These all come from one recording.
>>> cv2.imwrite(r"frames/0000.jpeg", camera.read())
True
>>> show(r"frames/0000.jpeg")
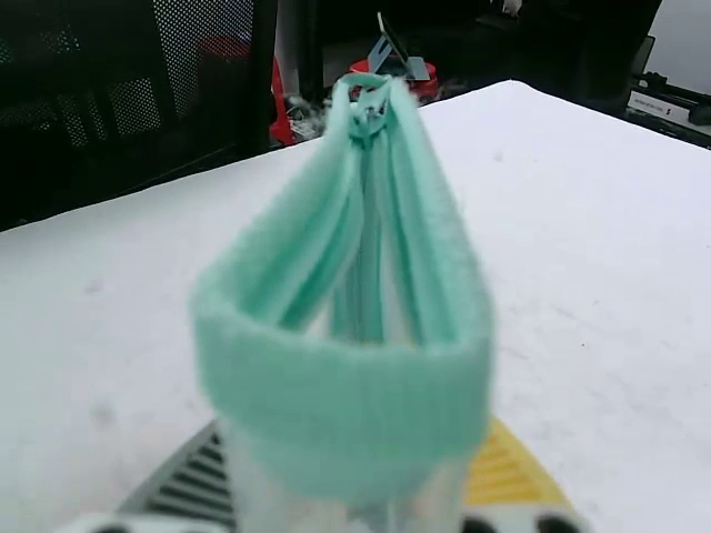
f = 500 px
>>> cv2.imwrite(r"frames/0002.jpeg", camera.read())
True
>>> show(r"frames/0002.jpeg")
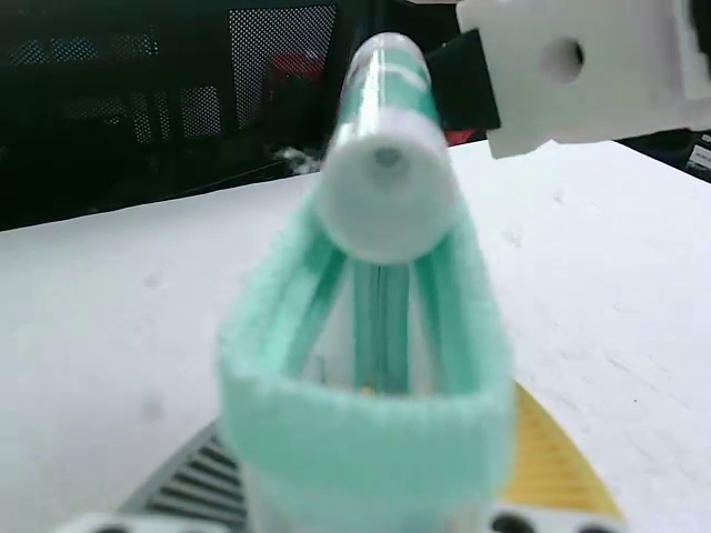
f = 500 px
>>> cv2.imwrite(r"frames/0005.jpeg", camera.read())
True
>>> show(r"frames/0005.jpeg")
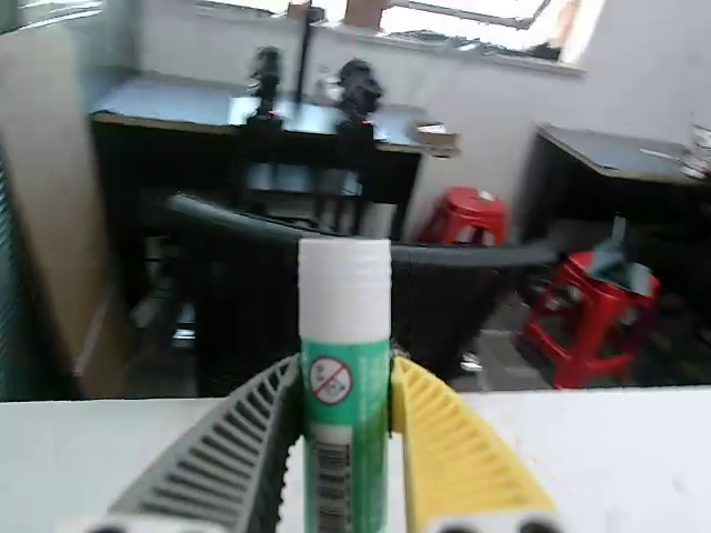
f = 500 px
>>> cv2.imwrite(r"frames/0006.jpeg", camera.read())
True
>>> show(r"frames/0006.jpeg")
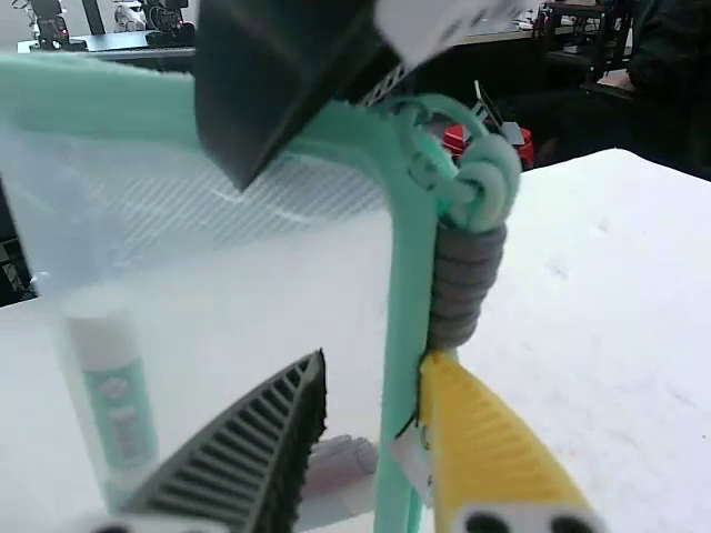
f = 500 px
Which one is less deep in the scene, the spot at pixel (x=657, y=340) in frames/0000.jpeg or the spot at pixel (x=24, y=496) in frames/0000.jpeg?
spot at pixel (x=24, y=496) in frames/0000.jpeg
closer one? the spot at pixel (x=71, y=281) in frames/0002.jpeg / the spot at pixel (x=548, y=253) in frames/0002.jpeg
spot at pixel (x=71, y=281) in frames/0002.jpeg
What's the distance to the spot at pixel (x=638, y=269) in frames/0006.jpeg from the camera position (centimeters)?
47.0
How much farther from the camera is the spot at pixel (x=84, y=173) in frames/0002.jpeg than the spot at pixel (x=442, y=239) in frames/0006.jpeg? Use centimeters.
45.5
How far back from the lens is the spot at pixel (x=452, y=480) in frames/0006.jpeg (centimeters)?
8.7
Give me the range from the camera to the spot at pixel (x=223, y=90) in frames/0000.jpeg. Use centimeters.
63.7
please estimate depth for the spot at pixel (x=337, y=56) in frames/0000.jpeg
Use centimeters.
212.8
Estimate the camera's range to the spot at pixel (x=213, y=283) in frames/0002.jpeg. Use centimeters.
39.2
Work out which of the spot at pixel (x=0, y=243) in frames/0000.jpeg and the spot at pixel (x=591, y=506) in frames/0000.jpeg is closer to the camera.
spot at pixel (x=591, y=506) in frames/0000.jpeg
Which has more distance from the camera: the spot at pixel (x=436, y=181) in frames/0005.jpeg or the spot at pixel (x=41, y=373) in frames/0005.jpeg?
spot at pixel (x=436, y=181) in frames/0005.jpeg
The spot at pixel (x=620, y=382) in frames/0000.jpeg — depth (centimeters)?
31.0
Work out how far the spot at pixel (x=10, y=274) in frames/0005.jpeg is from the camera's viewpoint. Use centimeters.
99.1
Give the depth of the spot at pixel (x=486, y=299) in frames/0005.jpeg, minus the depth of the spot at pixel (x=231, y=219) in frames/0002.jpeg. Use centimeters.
24.4
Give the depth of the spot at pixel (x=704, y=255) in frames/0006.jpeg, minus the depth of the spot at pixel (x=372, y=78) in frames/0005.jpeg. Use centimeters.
-71.4
